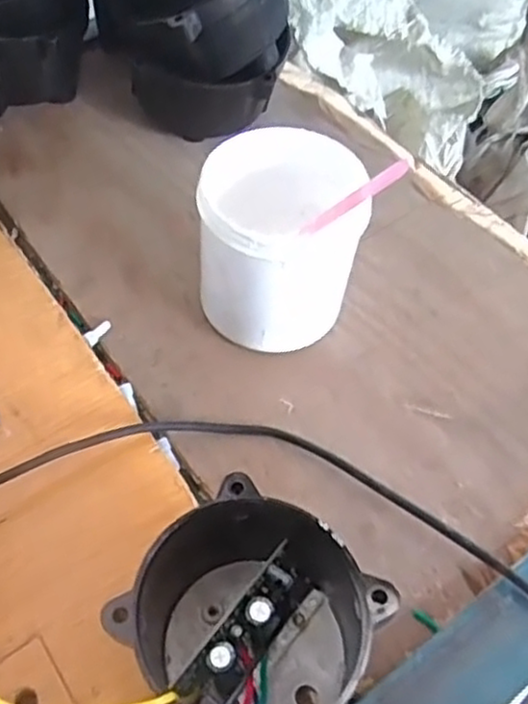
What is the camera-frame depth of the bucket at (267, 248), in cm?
42.4
